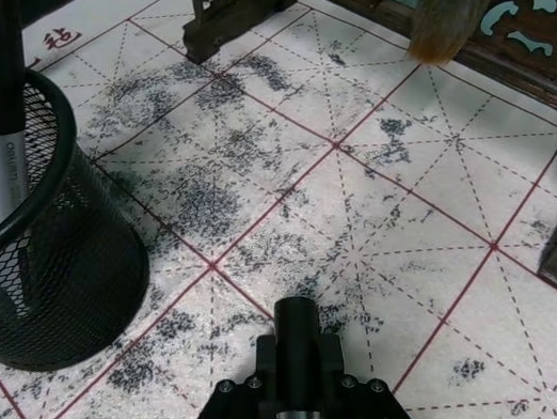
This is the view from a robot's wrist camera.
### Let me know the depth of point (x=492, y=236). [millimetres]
Somewhere near 214mm.

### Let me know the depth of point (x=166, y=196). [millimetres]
Somewhere near 232mm.

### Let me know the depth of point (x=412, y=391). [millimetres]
Somewhere near 177mm.

